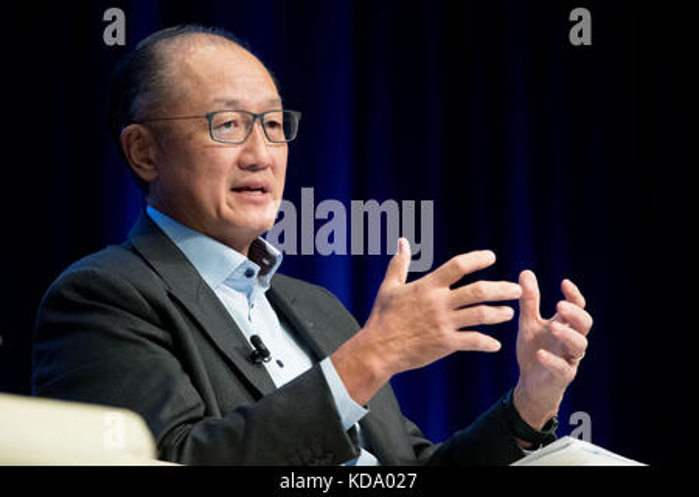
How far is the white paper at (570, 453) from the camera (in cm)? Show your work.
Opposite edges: (510, 465), (646, 465)
Actual size ≈ 14.6 cm
Apparent size = 646 − 510 = 136 px
Focal length ≈ 4470 px
Depth = focal length × actual size / apparent size = 4470 × 14.6 / 136 = 479.9 cm
